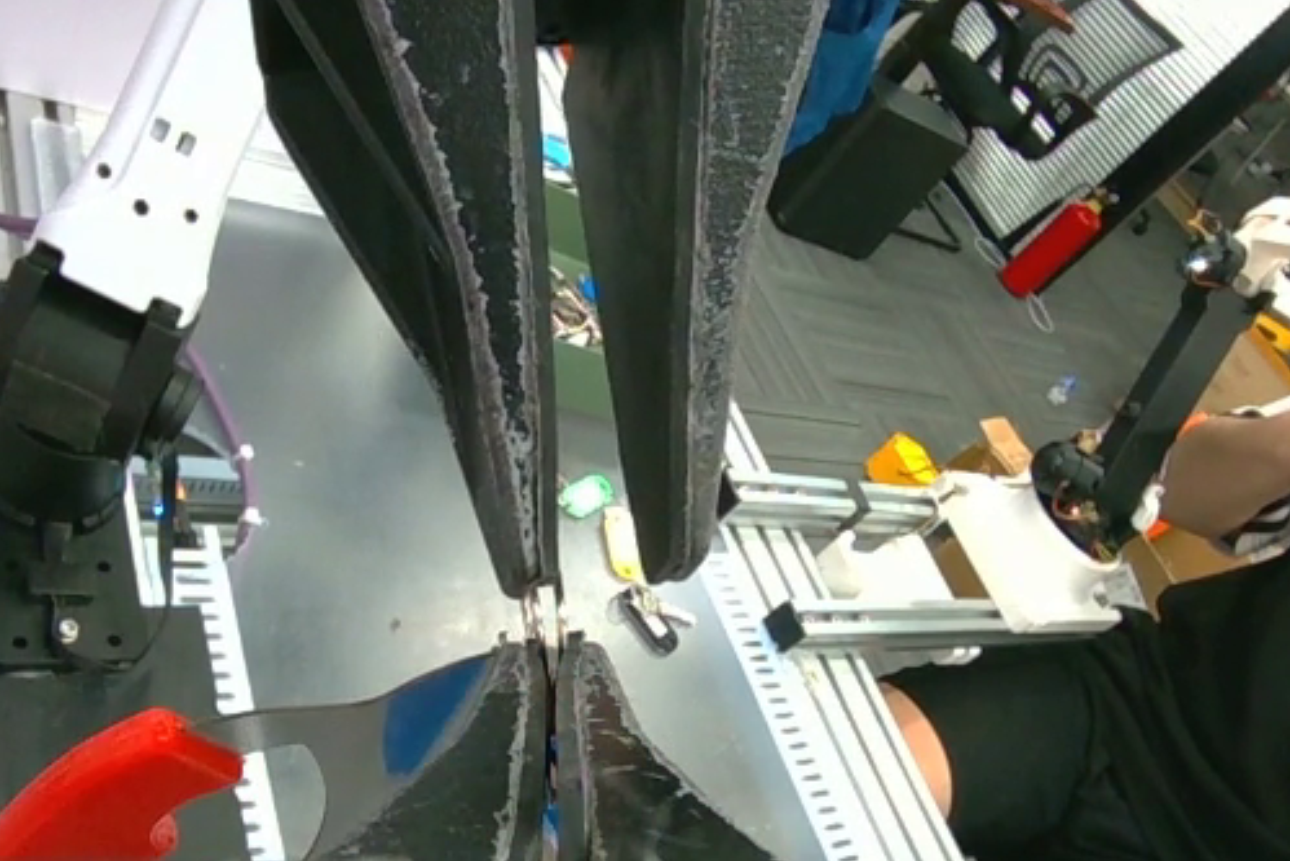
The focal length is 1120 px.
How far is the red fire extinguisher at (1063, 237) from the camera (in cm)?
362.8
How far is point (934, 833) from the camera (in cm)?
74.4
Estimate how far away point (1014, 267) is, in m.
3.87
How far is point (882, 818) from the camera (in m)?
0.72
